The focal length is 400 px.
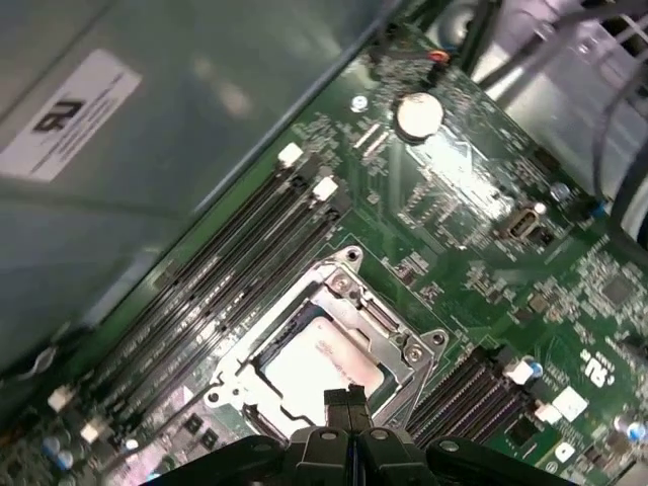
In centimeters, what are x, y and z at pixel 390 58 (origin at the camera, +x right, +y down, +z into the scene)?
(3.1, -8.7, 18.3)

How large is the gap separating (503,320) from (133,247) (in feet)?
0.540

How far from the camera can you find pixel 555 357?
0.187 m

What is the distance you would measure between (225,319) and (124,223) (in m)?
0.072

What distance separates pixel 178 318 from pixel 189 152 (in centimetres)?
8.9

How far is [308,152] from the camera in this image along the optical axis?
18.6 centimetres

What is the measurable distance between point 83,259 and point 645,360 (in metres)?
0.240

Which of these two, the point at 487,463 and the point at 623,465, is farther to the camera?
the point at 623,465

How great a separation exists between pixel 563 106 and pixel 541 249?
7.4 cm

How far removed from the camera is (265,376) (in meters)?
0.183

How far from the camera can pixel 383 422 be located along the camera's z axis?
18.7 centimetres

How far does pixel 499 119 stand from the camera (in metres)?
0.184

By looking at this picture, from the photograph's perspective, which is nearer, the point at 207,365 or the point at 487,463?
the point at 487,463

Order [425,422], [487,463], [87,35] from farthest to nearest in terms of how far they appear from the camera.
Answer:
[425,422]
[487,463]
[87,35]

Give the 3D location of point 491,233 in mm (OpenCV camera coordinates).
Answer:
(78, -6, 185)

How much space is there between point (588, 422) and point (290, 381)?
0.142 metres

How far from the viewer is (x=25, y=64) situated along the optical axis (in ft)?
0.198

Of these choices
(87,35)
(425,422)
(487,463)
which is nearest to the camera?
(87,35)

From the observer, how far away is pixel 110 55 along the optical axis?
0.236 feet

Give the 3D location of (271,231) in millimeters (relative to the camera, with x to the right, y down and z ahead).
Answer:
(-23, -7, 184)

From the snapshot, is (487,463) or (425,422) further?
(425,422)

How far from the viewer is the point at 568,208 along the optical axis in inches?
7.25

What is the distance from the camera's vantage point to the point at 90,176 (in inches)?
3.79
